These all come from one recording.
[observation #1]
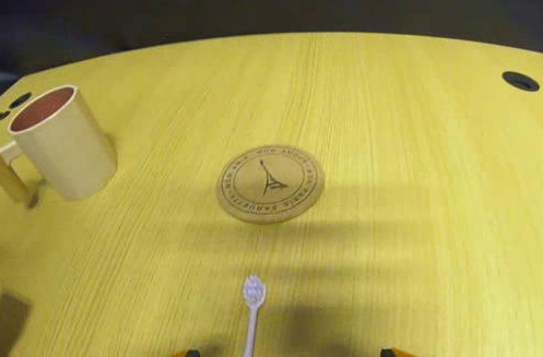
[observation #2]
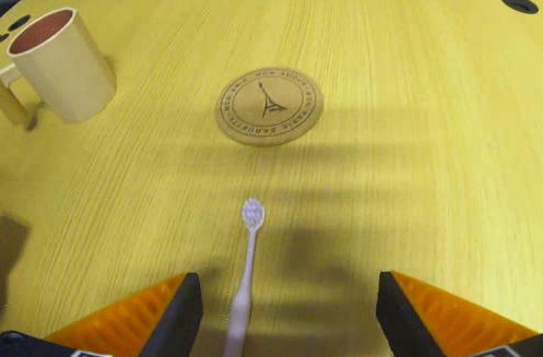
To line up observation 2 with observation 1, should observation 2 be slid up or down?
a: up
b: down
b
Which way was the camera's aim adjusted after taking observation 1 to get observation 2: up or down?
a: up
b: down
b
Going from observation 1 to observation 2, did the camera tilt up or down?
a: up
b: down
b
